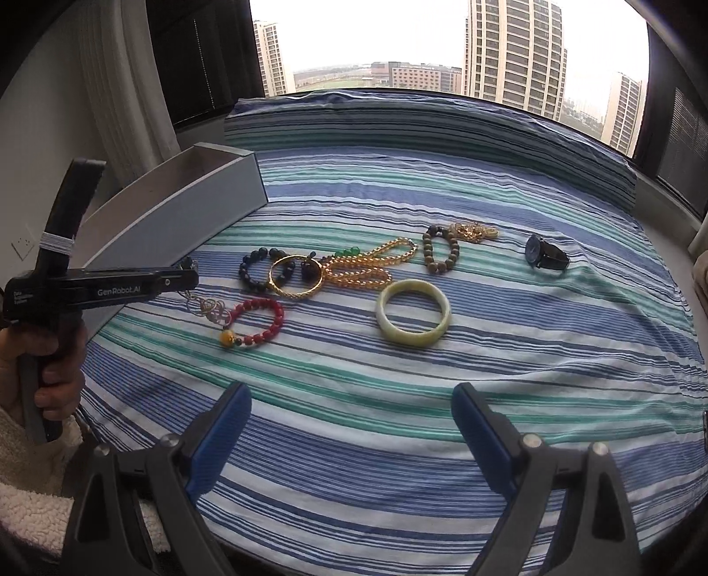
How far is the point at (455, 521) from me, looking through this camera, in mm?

152 mm.

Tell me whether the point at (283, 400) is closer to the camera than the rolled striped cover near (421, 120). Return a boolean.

True

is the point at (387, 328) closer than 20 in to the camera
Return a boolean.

True

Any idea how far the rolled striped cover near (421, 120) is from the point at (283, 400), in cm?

63.9 cm.

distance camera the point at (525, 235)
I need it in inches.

13.8 in.

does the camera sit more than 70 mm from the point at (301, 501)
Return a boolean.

True

